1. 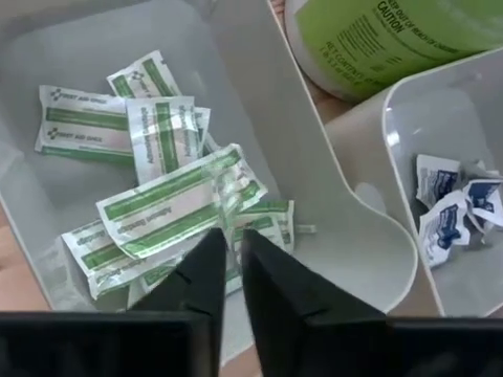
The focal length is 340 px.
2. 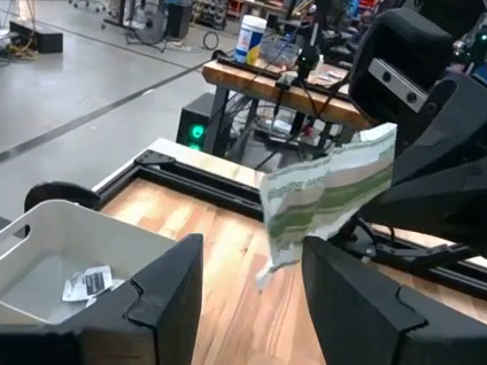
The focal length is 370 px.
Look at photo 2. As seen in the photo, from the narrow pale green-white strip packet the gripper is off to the left.
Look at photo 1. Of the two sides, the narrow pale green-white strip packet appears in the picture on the left.
